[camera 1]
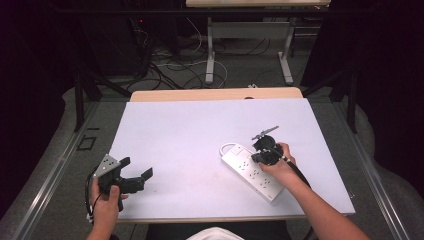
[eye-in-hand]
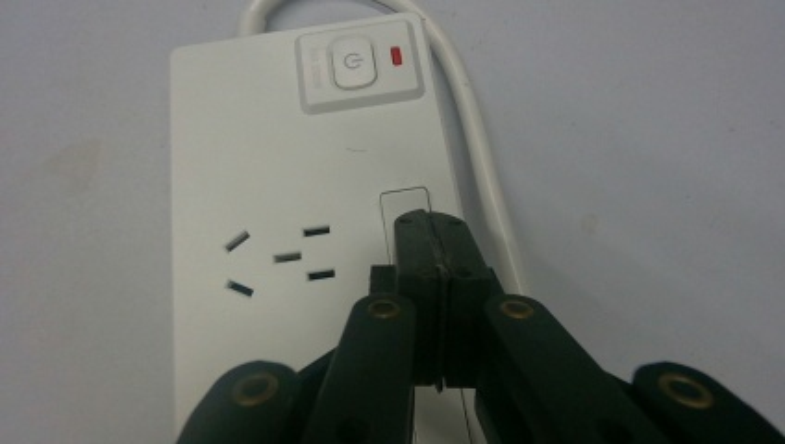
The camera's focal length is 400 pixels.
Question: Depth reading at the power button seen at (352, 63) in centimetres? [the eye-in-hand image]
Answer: 12.5 centimeters

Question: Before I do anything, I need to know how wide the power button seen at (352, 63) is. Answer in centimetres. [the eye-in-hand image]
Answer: 1.3 centimeters

